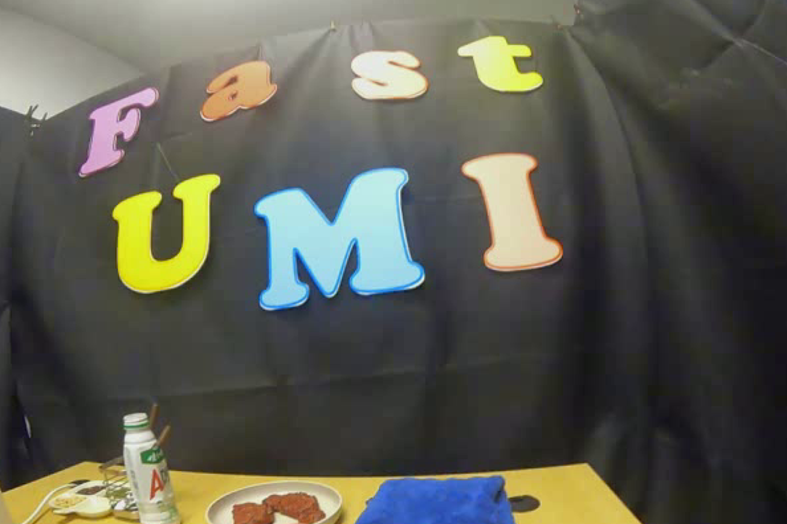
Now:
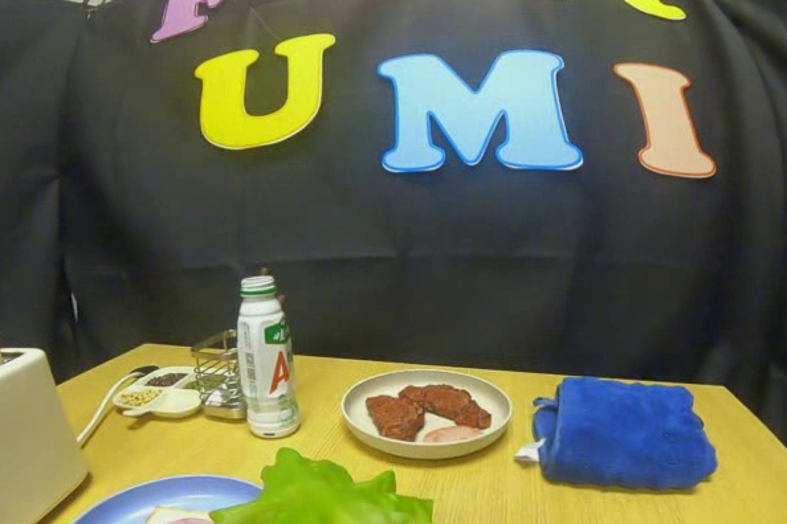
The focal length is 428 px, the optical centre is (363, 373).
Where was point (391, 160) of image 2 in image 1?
[266, 299]
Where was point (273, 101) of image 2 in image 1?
[172, 245]
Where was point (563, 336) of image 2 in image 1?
[426, 442]
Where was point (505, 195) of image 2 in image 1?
[360, 320]
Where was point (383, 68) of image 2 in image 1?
[259, 207]
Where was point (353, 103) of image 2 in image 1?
[235, 244]
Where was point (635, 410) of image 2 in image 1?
[431, 502]
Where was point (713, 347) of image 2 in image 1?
[594, 426]
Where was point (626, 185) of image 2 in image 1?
[471, 291]
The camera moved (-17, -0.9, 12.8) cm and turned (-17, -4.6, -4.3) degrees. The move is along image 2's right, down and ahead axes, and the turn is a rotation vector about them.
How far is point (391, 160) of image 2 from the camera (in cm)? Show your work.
In image 1: (266, 299)
Lens distortion: too large to triangulate
Estimated depth ≈ 67.6 cm
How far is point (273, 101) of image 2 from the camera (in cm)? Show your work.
In image 1: (172, 245)
Lens distortion: too large to triangulate
Estimated depth ≈ 66.8 cm
